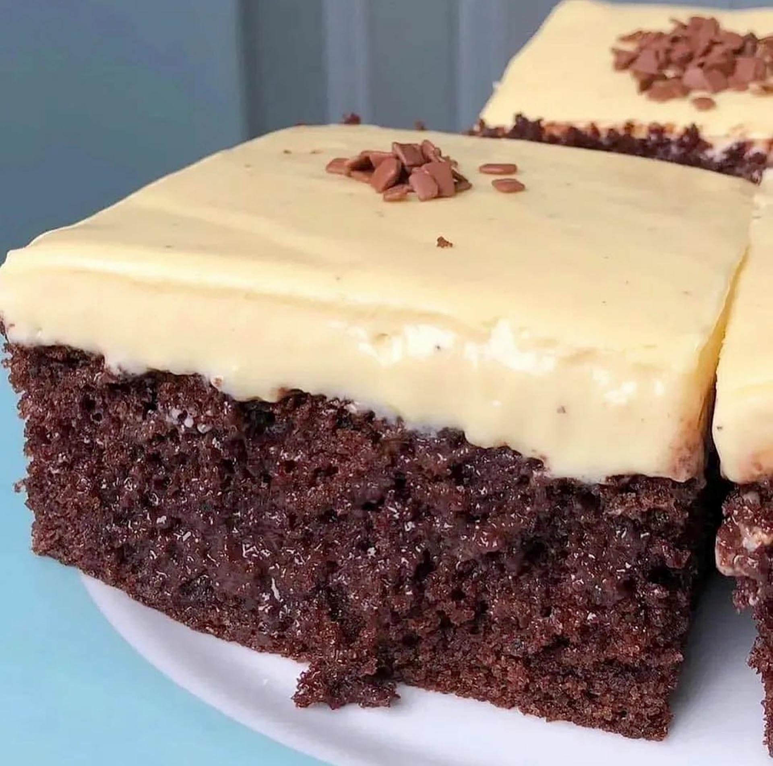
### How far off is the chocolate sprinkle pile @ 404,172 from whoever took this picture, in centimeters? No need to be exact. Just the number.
19

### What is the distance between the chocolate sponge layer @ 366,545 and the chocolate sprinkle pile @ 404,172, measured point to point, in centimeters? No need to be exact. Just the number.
4

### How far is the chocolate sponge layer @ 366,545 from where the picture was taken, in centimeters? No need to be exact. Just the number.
18

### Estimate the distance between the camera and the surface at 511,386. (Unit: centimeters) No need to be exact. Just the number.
16

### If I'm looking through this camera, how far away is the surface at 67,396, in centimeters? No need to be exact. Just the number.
18

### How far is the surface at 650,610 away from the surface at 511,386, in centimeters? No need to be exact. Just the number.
3

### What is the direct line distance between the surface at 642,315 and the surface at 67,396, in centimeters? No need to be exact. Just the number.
6

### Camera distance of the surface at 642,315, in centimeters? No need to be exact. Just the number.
16

